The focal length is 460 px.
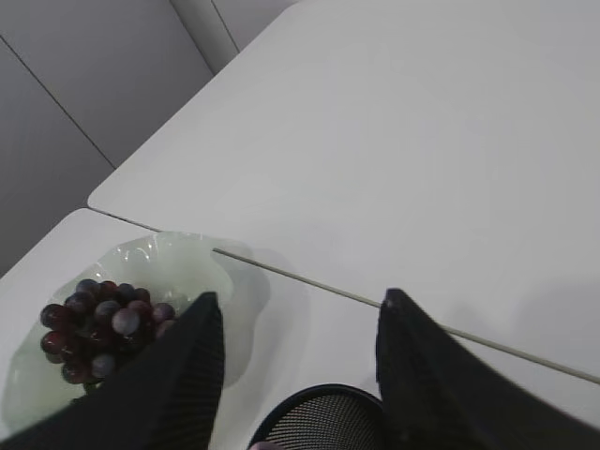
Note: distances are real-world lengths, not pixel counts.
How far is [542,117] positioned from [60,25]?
982 millimetres

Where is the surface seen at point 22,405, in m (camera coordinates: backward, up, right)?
(-0.384, -0.165, -0.232)

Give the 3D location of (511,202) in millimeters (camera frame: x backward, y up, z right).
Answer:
(-393, 3, 178)

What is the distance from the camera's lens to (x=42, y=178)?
3.321ft

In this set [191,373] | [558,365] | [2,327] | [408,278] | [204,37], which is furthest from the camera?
[204,37]

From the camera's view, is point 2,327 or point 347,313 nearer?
point 347,313

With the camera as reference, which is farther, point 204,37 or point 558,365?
point 204,37

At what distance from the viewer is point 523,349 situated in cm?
30.7

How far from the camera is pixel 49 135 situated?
3.319ft

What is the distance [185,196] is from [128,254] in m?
0.150

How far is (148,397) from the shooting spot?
0.072 m

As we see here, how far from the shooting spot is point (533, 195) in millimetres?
389

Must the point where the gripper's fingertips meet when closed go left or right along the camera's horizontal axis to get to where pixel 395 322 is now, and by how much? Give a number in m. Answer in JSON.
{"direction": "right", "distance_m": 0.022}

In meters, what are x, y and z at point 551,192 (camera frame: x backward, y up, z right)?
(-0.384, 0.012, 0.207)

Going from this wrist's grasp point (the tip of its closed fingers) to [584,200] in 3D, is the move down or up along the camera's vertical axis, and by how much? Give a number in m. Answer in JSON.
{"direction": "up", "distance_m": 0.031}

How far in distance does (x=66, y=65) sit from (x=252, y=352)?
2.962 feet

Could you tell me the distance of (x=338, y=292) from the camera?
15.77 inches

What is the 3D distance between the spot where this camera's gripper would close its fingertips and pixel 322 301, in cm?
28.5

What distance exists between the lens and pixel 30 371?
0.409 meters

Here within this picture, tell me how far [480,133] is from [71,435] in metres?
0.470

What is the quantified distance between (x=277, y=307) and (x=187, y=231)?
0.191 m

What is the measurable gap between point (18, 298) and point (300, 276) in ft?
1.326

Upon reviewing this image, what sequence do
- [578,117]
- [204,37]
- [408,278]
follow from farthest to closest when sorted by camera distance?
[204,37] → [578,117] → [408,278]

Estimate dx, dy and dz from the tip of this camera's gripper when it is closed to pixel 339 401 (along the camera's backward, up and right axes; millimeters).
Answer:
(-106, -70, 20)

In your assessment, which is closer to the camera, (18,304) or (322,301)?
(322,301)

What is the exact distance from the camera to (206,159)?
65.9 centimetres

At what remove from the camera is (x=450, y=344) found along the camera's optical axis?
90mm
